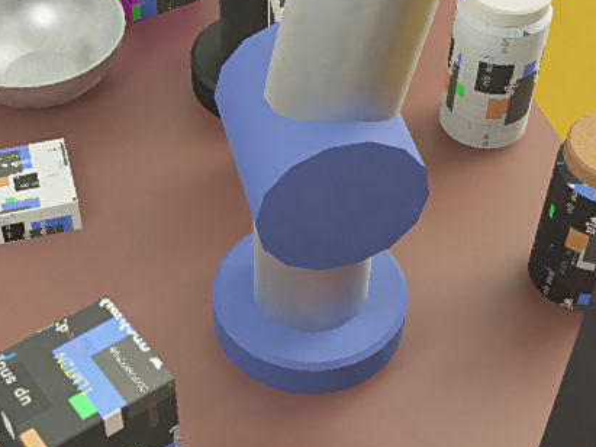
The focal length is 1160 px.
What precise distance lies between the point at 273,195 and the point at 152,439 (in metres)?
0.149

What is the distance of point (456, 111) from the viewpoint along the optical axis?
3.044 feet

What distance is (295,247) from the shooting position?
0.677 metres

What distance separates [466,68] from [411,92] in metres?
0.105

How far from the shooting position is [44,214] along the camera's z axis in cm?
85.5

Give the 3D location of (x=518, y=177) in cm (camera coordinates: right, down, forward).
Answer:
(17.4, -3.6, 92.7)

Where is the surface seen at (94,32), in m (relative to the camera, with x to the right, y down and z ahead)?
(-0.176, -0.165, 1.008)

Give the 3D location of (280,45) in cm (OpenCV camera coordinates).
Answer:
(-1.0, -9.7, 63.8)

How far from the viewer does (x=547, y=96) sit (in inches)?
80.61

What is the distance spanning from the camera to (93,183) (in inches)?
35.87

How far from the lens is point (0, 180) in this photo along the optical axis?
0.868m

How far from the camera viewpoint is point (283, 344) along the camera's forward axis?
0.765 meters

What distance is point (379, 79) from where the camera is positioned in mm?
621

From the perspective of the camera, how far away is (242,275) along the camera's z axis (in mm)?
805
